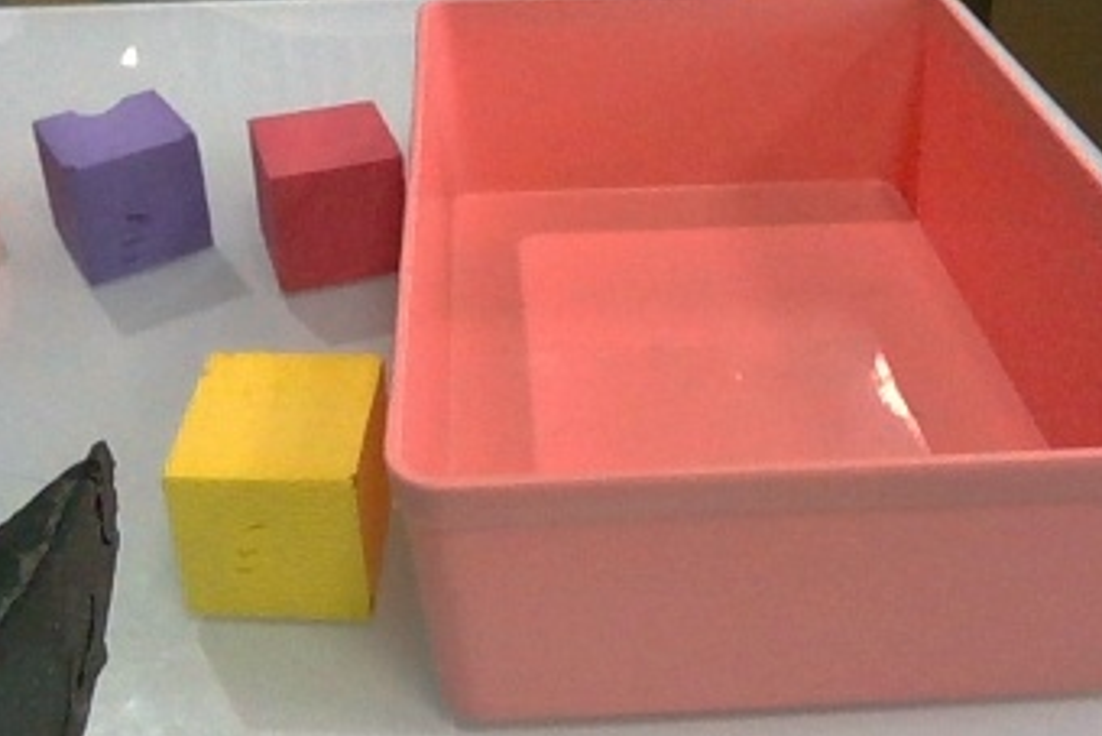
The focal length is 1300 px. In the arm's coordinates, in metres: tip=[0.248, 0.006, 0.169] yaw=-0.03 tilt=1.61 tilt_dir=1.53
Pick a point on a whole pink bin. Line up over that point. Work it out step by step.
Whole pink bin: pixel (811, 384)
Where the gripper would land: below the picture
Gap right in the picture ≈ 0.111 m
Gap up in the picture ≈ 0.338 m
Picture right, in the arm's axes = (cos(yaw), sin(yaw)) = (cos(-0.03), sin(-0.03)) = (1.000, -0.030)
Picture up, in the arm's axes = (-sin(yaw), cos(yaw)) = (0.030, 1.000)
Move = gap right · picture right + gap up · picture up = 0.111 · (1.000, -0.030) + 0.338 · (0.030, 1.000) = (0.121, 0.335) m
New position = tip + move = (0.248, 0.006) + (0.121, 0.335) = (0.369, 0.341) m
Length of the move = √(0.121² + 0.335²) = 0.356 m
Lined up before the move (within 0.02 m)? 0.356 ≥ 0.02, so no
